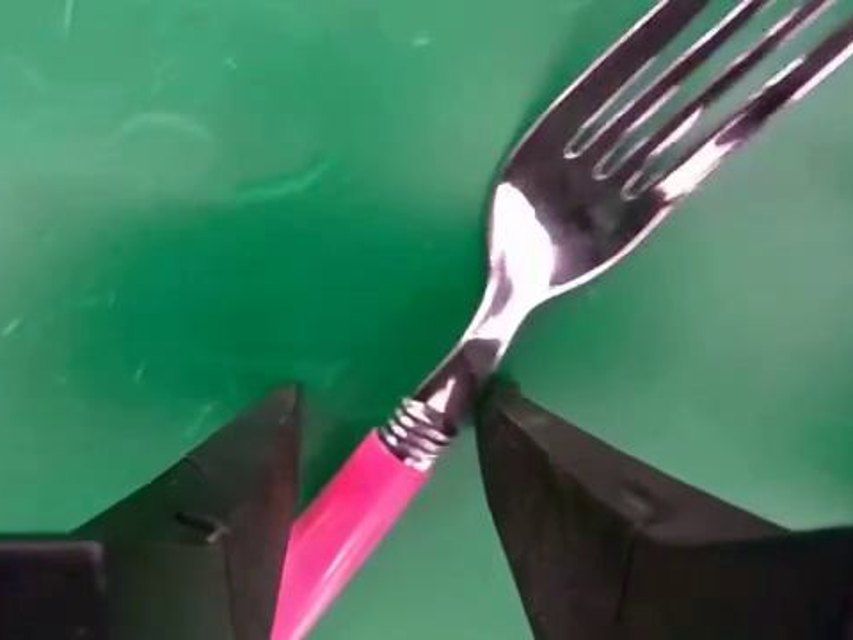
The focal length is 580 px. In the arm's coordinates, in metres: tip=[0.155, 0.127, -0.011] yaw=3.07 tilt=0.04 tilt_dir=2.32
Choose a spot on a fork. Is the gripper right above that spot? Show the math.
Fork: pixel (528, 267)
Going straight down, the gripper lands at: (404, 416)
Gap right in the picture ≈ 0.020 m
Gap up in the picture ≈ 0.029 m
Picture right, in the arm's axes = (cos(yaw), sin(yaw)) = (cos(3.07), sin(3.07)) = (-0.997, 0.072)
Picture up, in the arm's axes = (-sin(yaw), cos(yaw)) = (-0.072, -0.997)
Move = gap right × picture right + gap up × picture up = 0.020 × (-0.997, 0.072) + 0.029 × (-0.072, -0.997) = (-0.022, -0.027) m
New position = tip + move = (0.155, 0.127) + (-0.022, -0.027) = (0.133, 0.100) m
Distance to move = √((-0.022)² + (-0.027)²) = 0.035 m
Lined up (within 0.02 m)? 0.035 ≥ 0.02, so no
